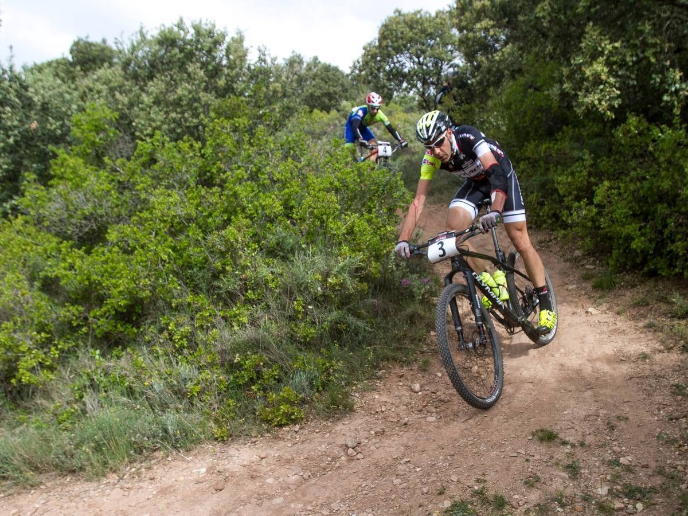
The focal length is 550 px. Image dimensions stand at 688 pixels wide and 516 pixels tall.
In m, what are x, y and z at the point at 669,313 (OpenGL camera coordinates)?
(3.23, -0.55, -5.50)

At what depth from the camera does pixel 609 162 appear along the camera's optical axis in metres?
7.23

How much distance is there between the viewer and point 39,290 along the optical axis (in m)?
7.09

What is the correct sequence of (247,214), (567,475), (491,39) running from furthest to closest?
(491,39)
(247,214)
(567,475)

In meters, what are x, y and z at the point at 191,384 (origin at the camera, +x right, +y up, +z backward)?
(-1.38, -1.15, -5.05)

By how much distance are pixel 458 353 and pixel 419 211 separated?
1287mm

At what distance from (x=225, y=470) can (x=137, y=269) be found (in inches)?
106

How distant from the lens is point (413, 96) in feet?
82.5

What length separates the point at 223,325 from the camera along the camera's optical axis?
218 inches

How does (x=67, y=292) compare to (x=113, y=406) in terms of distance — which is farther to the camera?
(x=67, y=292)

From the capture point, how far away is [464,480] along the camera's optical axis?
3.64m

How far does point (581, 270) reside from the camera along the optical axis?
7084 mm

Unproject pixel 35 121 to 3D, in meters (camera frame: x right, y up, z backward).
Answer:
(-7.18, 3.17, -12.94)

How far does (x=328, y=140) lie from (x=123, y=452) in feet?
29.7

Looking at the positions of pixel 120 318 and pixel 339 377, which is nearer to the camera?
pixel 339 377

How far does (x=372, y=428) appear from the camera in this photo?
4.62 meters

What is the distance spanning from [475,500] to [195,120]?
38.4ft

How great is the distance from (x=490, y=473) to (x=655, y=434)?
1172 millimetres

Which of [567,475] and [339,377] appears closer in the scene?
[567,475]

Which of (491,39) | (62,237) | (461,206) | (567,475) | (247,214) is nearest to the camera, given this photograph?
(567,475)

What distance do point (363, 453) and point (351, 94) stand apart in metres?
30.0

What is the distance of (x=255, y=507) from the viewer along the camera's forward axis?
379 centimetres

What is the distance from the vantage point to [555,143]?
28.7 ft
